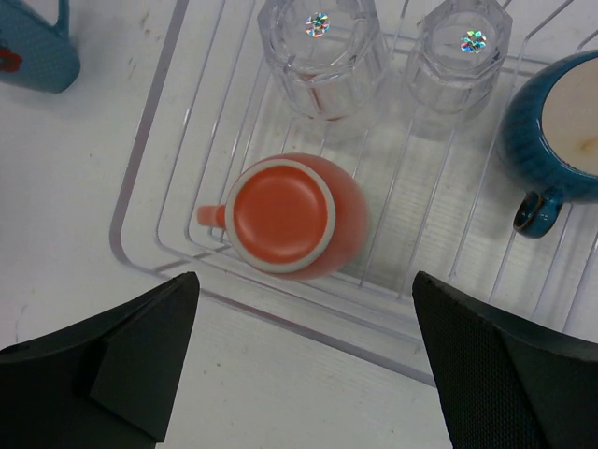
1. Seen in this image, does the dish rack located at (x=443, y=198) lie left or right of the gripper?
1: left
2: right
2
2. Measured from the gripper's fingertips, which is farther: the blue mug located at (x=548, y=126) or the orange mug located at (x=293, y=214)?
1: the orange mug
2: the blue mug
2
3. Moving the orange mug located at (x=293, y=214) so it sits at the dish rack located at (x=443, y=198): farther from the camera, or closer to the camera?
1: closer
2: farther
2
